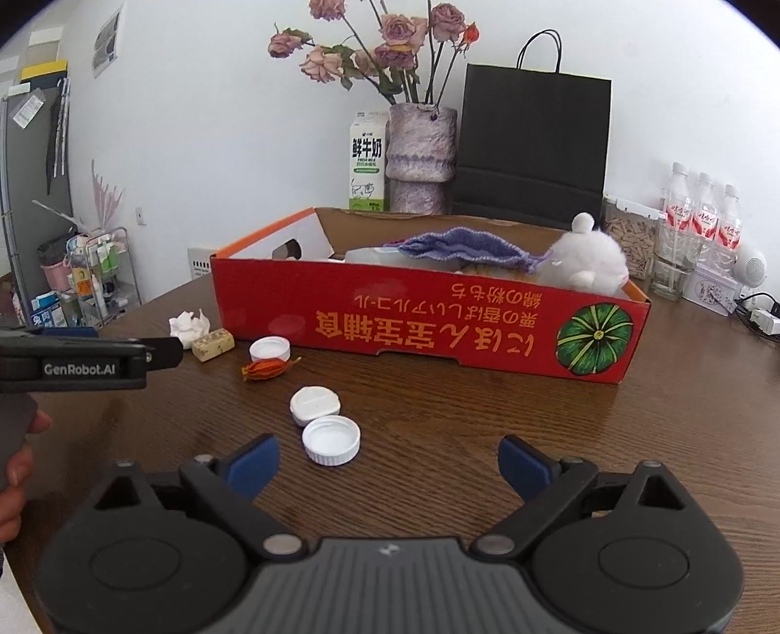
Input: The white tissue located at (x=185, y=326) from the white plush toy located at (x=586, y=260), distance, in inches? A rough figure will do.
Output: They're about 12 inches apart.
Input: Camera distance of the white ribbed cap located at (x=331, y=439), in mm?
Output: That's 184 millimetres.
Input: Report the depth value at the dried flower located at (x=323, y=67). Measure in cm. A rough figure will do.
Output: I'd say 46 centimetres.
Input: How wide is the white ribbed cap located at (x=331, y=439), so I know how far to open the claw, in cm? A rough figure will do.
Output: Around 3 centimetres, I'd say.
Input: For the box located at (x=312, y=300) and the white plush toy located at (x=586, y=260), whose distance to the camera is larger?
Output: the box
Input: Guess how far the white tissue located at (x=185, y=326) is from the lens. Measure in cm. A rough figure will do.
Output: About 26 centimetres.
